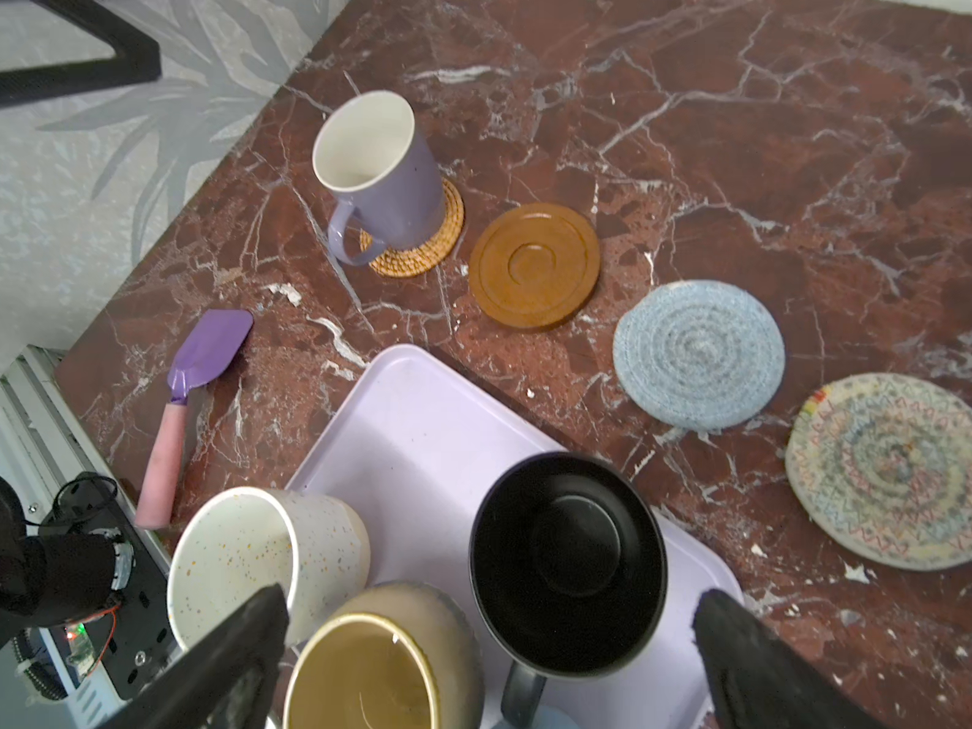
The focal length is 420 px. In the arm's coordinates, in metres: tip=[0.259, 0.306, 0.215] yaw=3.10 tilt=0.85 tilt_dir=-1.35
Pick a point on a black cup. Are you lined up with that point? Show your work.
Black cup: pixel (567, 540)
Where the gripper would land, going straight down: (564, 556)
Error right in the picture: about 0.003 m
Error up in the picture: about 0.010 m
Picture right, in the arm's axes = (cos(yaw), sin(yaw)) = (cos(3.10), sin(3.10)) = (-0.999, 0.042)
Picture up, in the arm's axes = (-sin(yaw), cos(yaw)) = (-0.042, -0.999)
Move = error right * picture right + error up * picture up = 0.003 * (-0.999, 0.042) + 0.010 * (-0.042, -0.999) = (-0.003, -0.010) m
Target = tip + move = (0.259, 0.306) + (-0.003, -0.010) = (0.256, 0.296) m
Distance to move = sqrt((-0.003)^2 + (-0.010)^2) = 0.010 m
Lined up (within 0.02 m)? 0.010 < 0.02, so yes
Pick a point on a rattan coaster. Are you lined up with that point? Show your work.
Rattan coaster: pixel (399, 264)
Where the gripper would land, going straight down: (564, 556)
Error right in the picture: about -0.135 m
Error up in the picture: about 0.235 m
Picture right, in the arm's axes = (cos(yaw), sin(yaw)) = (cos(3.10), sin(3.10)) = (-0.999, 0.042)
Picture up, in the arm's axes = (-sin(yaw), cos(yaw)) = (-0.042, -0.999)
Move = error right * picture right + error up * picture up = -0.135 * (-0.999, 0.042) + 0.235 * (-0.042, -0.999) = (0.125, -0.240) m
Target = tip + move = (0.259, 0.306) + (0.125, -0.240) = (0.384, 0.066) m
Distance to move = sqrt(0.125^2 + (-0.240)^2) = 0.271 m
Lined up (within 0.02 m)? 0.271 >= 0.02, so no
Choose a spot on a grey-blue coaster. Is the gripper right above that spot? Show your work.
Grey-blue coaster: pixel (697, 338)
Where the gripper would land, going straight down: (564, 556)
Error right in the picture: about 0.104 m
Error up in the picture: about 0.134 m
Picture right, in the arm's axes = (cos(yaw), sin(yaw)) = (cos(3.10), sin(3.10)) = (-0.999, 0.042)
Picture up, in the arm's axes = (-sin(yaw), cos(yaw)) = (-0.042, -0.999)
Move = error right * picture right + error up * picture up = 0.104 * (-0.999, 0.042) + 0.134 * (-0.042, -0.999) = (-0.110, -0.129) m
Target = tip + move = (0.259, 0.306) + (-0.110, -0.129) = (0.149, 0.177) m
Distance to move = sqrt((-0.110)^2 + (-0.129)^2) = 0.170 m
Lined up (within 0.02 m)? 0.170 >= 0.02, so no
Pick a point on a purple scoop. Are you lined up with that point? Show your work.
Purple scoop: pixel (207, 350)
Where the gripper would land, going straight down: (564, 556)
Error right in the picture: about -0.322 m
Error up in the picture: about 0.170 m
Picture right, in the arm's axes = (cos(yaw), sin(yaw)) = (cos(3.10), sin(3.10)) = (-0.999, 0.042)
Picture up, in the arm's axes = (-sin(yaw), cos(yaw)) = (-0.042, -0.999)
Move = error right * picture right + error up * picture up = -0.322 * (-0.999, 0.042) + 0.170 * (-0.042, -0.999) = (0.315, -0.183) m
Target = tip + move = (0.259, 0.306) + (0.315, -0.183) = (0.574, 0.123) m
Distance to move = sqrt(0.315^2 + (-0.183)^2) = 0.364 m
Lined up (within 0.02 m)? 0.364 >= 0.02, so no
